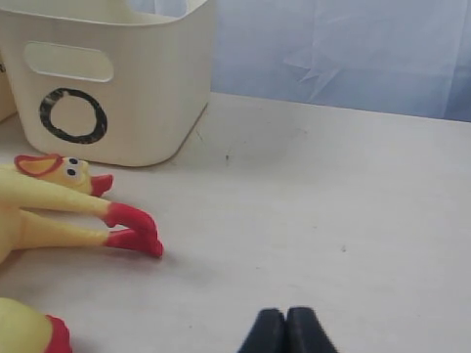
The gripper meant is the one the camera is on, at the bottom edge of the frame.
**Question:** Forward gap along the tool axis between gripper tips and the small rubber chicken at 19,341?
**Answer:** ~13.1 cm.

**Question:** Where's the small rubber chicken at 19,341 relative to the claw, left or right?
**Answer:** Left.

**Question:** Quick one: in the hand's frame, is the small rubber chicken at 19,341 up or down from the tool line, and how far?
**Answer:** Down: 9.0 cm.

